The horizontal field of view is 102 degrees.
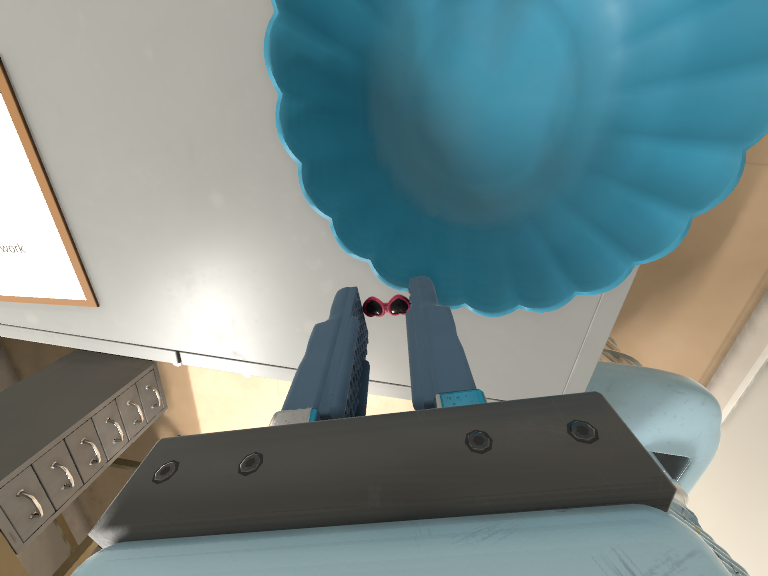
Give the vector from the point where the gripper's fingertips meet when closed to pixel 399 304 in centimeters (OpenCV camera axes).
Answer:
(0.5, -0.2, -0.7)

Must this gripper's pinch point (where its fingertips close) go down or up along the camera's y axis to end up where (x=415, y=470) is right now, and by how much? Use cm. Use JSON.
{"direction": "down", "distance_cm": 2.2}

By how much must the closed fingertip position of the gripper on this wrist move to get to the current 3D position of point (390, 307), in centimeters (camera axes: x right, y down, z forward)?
(0.1, 0.0, -0.6)

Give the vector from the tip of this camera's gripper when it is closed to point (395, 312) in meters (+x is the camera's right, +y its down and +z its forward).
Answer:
(0.004, 0.002, -0.005)

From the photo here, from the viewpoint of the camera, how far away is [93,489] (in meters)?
1.912

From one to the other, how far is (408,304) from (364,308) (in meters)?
0.021

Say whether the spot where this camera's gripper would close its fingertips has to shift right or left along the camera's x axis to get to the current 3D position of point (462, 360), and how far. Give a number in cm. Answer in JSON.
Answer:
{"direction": "right", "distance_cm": 2.1}

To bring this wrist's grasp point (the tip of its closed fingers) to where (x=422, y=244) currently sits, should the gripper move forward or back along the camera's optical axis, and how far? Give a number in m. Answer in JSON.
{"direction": "forward", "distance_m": 0.061}

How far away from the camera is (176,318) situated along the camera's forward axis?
308 mm

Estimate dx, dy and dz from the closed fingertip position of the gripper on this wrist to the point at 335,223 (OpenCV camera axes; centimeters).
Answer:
(-3.0, -4.7, 2.8)

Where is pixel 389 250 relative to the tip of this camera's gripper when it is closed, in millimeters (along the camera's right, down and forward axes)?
(2, -33, 47)

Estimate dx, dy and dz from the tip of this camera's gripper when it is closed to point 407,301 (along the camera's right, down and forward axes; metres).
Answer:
(0.009, -0.003, -0.008)

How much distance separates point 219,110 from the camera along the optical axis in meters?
0.229

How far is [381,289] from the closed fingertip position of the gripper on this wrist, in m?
0.115

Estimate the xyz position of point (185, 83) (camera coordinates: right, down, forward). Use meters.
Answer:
(-0.142, -0.147, 0.225)

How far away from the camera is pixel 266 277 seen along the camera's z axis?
0.278 m

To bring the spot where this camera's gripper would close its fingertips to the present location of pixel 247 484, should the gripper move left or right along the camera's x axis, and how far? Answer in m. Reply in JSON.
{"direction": "left", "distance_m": 0.026}

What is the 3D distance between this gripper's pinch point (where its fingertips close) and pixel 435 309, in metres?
0.041
